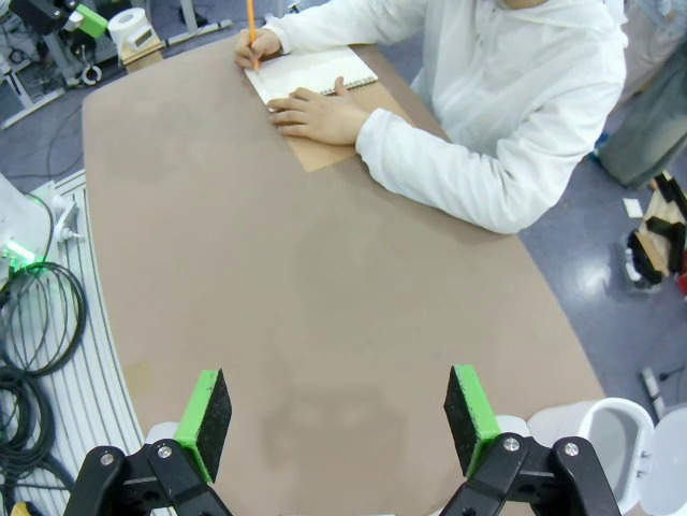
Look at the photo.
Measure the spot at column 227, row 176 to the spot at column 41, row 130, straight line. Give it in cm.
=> 195.2 centimeters.
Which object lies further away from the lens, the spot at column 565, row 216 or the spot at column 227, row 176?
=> The spot at column 565, row 216.
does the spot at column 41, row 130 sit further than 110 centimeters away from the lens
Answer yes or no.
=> Yes.
